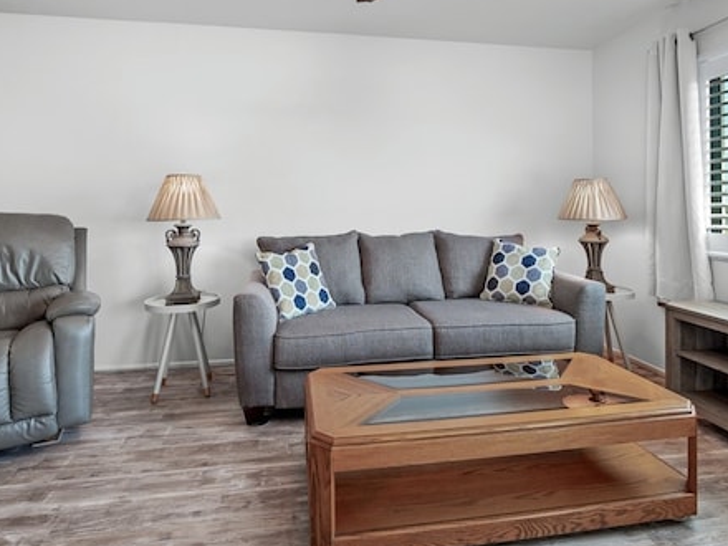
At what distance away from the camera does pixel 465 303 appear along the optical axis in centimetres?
303

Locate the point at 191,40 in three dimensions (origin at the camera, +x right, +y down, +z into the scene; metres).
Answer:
(-1.22, -1.64, 3.39)

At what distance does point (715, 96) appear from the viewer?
9.29ft

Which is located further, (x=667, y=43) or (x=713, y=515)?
(x=667, y=43)

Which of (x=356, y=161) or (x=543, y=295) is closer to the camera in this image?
(x=543, y=295)

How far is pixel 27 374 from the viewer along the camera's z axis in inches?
84.3

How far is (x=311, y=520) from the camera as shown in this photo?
1.58 metres

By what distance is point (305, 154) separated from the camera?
361 cm

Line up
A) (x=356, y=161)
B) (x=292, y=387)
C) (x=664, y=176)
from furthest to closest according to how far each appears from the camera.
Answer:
(x=356, y=161) > (x=664, y=176) > (x=292, y=387)

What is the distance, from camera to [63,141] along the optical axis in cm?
330

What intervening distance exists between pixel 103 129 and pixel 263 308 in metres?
1.93

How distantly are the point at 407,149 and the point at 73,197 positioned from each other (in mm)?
2406

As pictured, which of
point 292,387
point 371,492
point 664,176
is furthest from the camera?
point 664,176

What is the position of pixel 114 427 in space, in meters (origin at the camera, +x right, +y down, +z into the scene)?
(-1.27, 0.78, 2.55)

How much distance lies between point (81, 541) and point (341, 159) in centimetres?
276

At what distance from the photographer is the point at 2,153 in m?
3.24

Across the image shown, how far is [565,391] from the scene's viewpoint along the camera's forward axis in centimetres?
184

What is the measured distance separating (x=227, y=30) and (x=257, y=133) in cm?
74

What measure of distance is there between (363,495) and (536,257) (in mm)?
1981

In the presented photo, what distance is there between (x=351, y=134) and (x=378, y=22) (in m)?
0.79

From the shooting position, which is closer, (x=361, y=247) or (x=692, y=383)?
(x=692, y=383)

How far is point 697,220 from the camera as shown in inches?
111

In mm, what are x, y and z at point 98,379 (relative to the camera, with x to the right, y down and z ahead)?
(-1752, 697, 3282)
